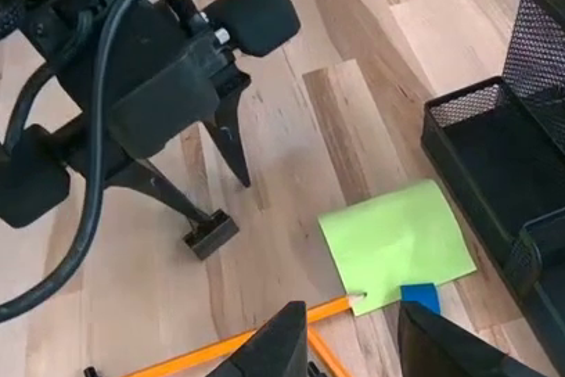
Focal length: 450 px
**Question:** How far are the gripper fingertips from the orange pencil at x=337, y=307?
A) 7 centimeters B) 15 centimeters
**Answer:** B

